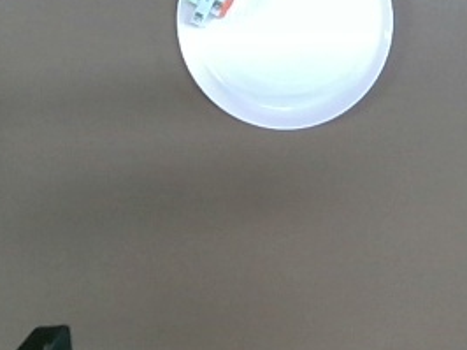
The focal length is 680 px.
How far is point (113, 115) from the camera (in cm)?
60.9
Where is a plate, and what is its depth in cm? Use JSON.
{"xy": [297, 51], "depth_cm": 59.5}
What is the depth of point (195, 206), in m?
0.619
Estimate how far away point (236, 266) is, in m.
0.626
